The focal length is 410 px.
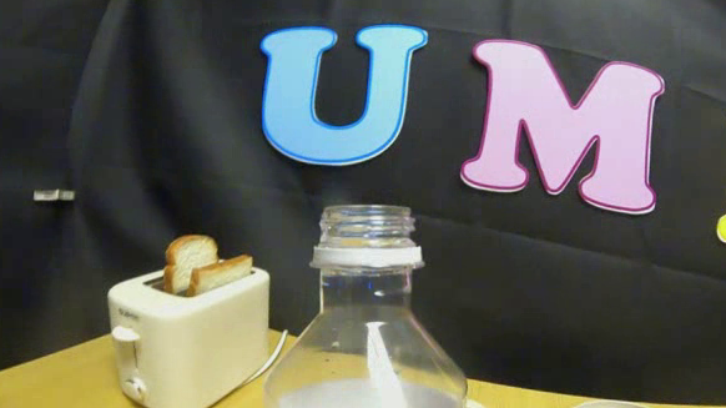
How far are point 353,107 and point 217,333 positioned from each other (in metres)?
0.497

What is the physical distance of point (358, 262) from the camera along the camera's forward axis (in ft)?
0.343

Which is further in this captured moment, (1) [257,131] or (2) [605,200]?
(1) [257,131]

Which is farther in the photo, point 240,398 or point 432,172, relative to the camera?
point 432,172

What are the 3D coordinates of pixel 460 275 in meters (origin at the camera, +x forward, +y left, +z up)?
(0.673, -0.167, -0.137)

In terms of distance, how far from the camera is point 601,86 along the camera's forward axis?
0.589 m

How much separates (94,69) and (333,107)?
75.3 centimetres

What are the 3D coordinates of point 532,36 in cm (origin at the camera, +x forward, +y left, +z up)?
(62.4, -29.0, 34.8)

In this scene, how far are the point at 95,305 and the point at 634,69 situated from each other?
4.639 feet

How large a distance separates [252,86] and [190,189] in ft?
0.931

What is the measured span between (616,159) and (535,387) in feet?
1.604

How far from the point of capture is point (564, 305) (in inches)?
24.30

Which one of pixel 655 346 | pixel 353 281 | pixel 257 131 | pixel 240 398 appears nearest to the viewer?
pixel 353 281

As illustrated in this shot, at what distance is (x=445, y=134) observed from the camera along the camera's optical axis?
2.218 ft

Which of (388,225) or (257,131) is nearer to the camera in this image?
(388,225)

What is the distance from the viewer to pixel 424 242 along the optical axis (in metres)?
0.693

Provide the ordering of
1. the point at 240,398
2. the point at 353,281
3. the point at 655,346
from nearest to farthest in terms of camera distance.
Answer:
the point at 353,281, the point at 240,398, the point at 655,346

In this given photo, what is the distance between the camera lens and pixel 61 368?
439 millimetres

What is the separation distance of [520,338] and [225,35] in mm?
931

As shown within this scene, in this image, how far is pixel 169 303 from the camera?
1.272ft

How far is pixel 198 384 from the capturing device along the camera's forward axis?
39.4cm

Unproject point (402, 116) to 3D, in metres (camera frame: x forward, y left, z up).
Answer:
(0.699, -0.067, 0.176)

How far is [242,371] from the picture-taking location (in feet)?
1.580
